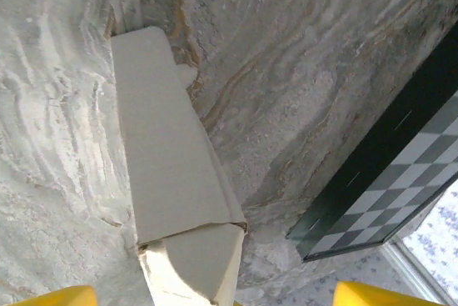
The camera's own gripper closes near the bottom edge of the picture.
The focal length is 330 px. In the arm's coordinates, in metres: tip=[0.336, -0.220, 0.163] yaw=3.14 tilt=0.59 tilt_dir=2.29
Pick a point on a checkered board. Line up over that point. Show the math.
Checkered board: at (435, 156)
Where the gripper would land: (104, 54)
Gap right in the image ≈ 0.306 m
Gap up in the image ≈ -0.164 m
Image right, in the arm's axes = (cos(yaw), sin(yaw)) = (cos(3.14), sin(3.14)) = (-1.000, 0.002)
Image up, in the arm's axes = (-sin(yaw), cos(yaw)) = (-0.002, -1.000)
Move = gap right × image right + gap up × image up = 0.306 × (-1.000, 0.002) + (-0.164) × (-0.002, -1.000) = (-0.306, 0.165) m
Target = tip + move = (0.336, -0.220) + (-0.306, 0.165) = (0.030, -0.055) m
Length of the move = √((-0.306)² + 0.165²) = 0.348 m
Lined up already (within 0.02 m)? 0.348 ≥ 0.02, so no
